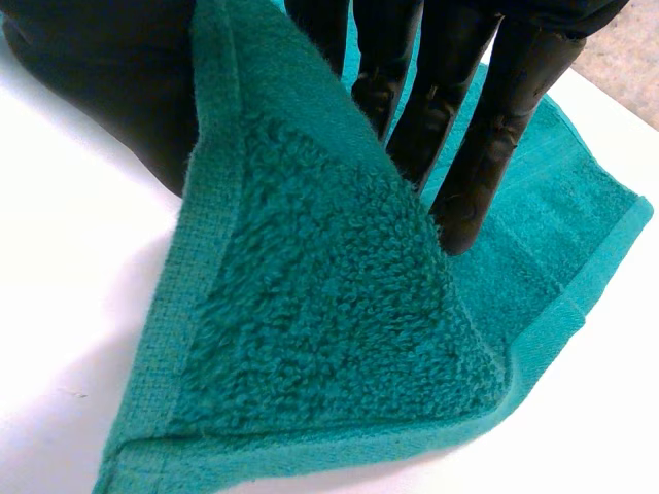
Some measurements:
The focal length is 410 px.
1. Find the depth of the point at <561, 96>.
Approximately 46.2 centimetres
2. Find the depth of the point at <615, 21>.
Approximately 52.3 centimetres
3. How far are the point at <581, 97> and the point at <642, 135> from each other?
Approximately 8.9 centimetres
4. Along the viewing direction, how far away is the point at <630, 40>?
Approximately 51.9 centimetres
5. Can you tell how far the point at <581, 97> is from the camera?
Approximately 49.3 centimetres
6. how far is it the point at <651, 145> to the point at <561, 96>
Approximately 12.9 centimetres
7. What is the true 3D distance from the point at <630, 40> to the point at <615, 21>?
Approximately 3.2 centimetres
